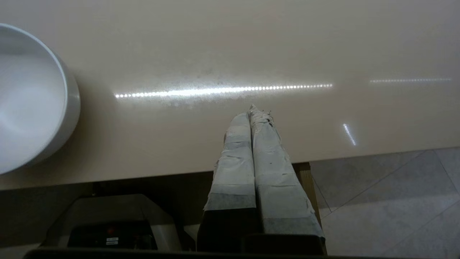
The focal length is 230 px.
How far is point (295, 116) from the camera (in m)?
0.266
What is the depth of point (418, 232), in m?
1.289
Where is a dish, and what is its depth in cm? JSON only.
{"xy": [29, 100], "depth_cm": 21.8}
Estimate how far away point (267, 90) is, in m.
0.265
